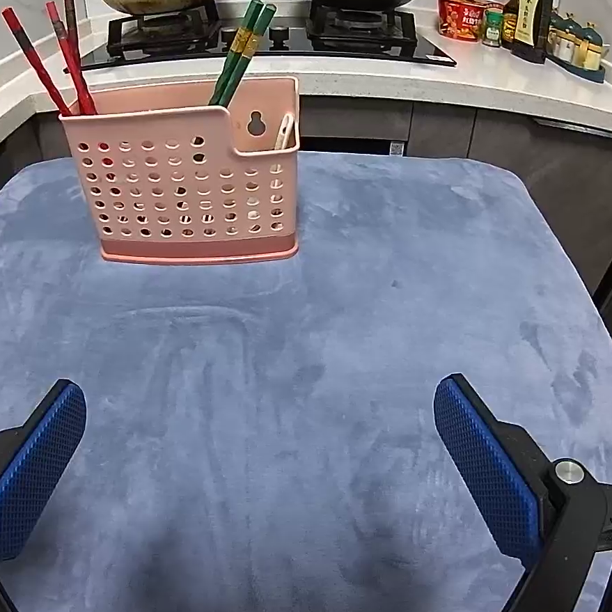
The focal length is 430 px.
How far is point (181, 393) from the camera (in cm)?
28.7
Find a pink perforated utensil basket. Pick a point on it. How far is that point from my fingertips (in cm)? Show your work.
Where the fingertips would meet: pixel (265, 383), depth ≈ 12.9 cm
Pink perforated utensil basket: pixel (183, 179), depth ≈ 32.9 cm
Ahead = object depth - fingertip depth = 32.9 - 12.9 = 20.0 cm
Right of the fingertips ≈ -6.2 cm
Down from the fingertips ≈ -10.2 cm
Distance = √(ahead² + right² + down²) = √(20.0² + (-6.2)² + (-10.2)²) = 23.3 cm
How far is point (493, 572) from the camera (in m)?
0.18
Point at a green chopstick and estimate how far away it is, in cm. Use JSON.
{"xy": [257, 4], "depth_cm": 24.0}
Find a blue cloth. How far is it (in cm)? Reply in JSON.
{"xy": [260, 519], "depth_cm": 22.0}
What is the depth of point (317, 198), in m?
0.45
